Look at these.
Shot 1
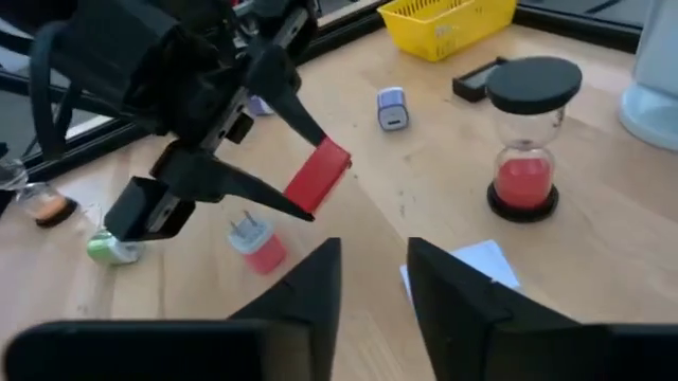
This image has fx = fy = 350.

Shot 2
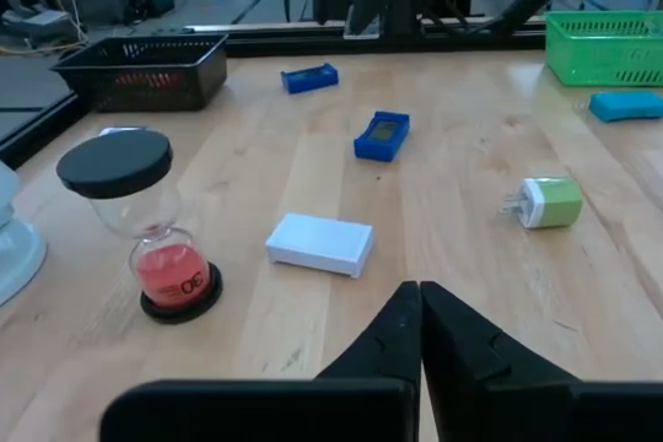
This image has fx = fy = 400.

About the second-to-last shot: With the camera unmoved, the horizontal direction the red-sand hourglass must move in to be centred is left.
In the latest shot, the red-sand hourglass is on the left.
